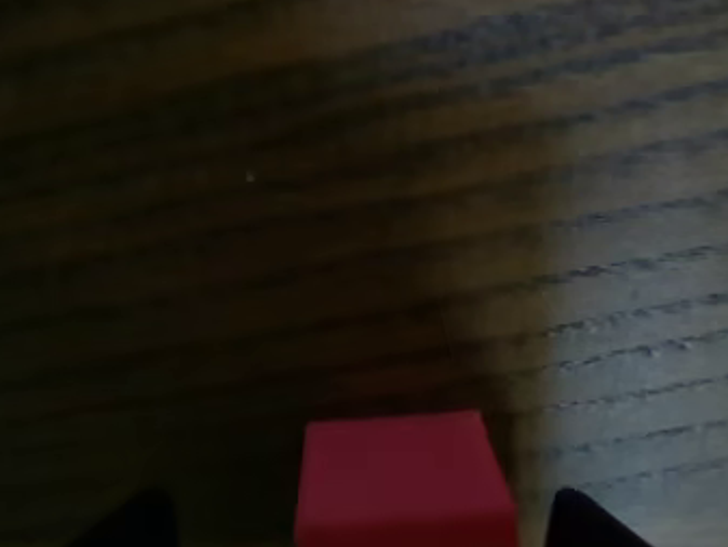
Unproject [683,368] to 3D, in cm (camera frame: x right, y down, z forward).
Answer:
(4.8, 1.4, 10.6)

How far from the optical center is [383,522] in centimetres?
8.0

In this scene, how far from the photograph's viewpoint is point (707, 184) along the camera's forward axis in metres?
0.098

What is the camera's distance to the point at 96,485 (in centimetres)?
10.6

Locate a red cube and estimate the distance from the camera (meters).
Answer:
[405, 528], 0.080 meters

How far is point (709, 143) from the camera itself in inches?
3.80

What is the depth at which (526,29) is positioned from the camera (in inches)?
3.61

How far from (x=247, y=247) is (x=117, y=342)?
24 mm

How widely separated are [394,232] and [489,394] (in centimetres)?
2.8

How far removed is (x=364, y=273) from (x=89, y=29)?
0.049 meters

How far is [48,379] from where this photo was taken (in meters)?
0.102

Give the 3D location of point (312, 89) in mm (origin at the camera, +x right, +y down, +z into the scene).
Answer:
(-7, -24, 93)

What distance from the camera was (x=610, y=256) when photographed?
100mm

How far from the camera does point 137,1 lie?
89mm

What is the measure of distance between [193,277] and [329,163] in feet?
0.082
